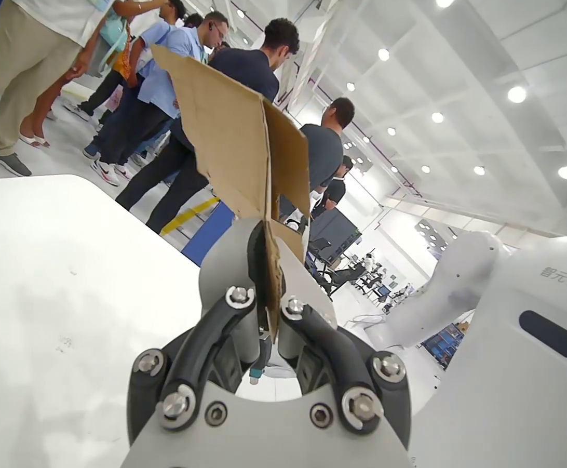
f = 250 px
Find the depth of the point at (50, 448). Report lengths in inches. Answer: 8.0 inches
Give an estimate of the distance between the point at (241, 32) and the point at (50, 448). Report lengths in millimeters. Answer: 7447 millimeters
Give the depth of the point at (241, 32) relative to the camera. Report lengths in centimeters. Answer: 572.0 centimeters
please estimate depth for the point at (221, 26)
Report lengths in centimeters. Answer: 191.9 centimeters
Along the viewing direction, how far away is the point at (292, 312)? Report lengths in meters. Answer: 0.084 meters
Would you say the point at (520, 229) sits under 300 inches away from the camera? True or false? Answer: true
